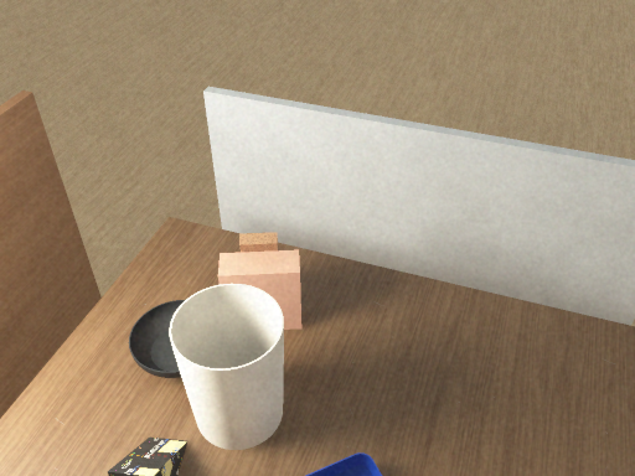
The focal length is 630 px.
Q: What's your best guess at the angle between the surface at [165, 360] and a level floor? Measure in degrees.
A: 0 degrees
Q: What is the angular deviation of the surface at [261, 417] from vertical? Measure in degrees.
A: 3 degrees
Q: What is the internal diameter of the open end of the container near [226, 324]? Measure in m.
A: 0.122 m
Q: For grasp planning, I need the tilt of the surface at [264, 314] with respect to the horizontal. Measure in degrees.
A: 88 degrees
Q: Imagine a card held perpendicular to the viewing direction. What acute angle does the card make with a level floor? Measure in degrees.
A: 49 degrees
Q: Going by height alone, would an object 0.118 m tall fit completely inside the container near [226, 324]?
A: yes
